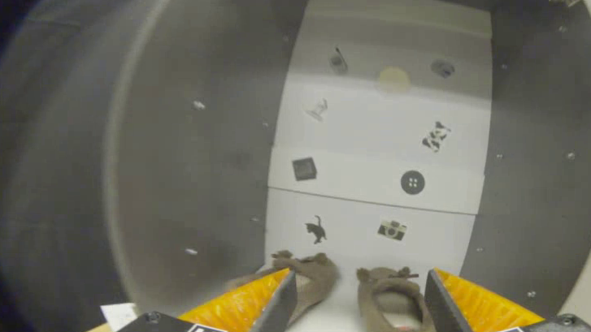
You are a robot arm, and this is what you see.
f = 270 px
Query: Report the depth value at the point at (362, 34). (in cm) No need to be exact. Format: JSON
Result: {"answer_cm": 41}
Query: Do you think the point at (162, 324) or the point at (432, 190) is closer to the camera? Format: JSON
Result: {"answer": "point at (162, 324)"}
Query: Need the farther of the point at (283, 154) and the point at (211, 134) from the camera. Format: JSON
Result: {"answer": "point at (283, 154)"}
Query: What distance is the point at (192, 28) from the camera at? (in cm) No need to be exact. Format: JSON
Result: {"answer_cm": 20}
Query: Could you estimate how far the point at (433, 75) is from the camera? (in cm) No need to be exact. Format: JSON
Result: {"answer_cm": 37}
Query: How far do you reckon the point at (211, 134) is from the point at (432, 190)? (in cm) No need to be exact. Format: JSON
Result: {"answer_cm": 32}
